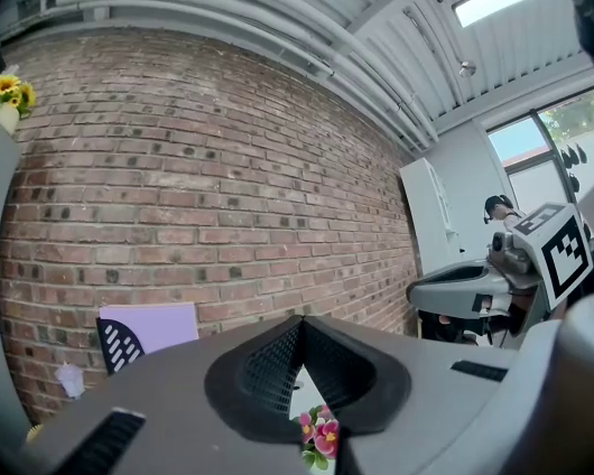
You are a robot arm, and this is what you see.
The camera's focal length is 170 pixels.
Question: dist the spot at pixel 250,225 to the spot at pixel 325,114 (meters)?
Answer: 1.002 metres

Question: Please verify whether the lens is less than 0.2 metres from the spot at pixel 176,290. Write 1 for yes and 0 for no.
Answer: 0

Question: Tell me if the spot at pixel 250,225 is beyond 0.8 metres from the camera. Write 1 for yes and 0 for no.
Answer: 0

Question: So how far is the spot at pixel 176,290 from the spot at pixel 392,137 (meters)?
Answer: 2.617 metres

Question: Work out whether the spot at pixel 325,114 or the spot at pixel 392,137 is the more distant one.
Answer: the spot at pixel 392,137

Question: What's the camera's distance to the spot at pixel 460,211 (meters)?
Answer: 1.793 metres

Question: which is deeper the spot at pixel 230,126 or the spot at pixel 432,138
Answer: the spot at pixel 432,138

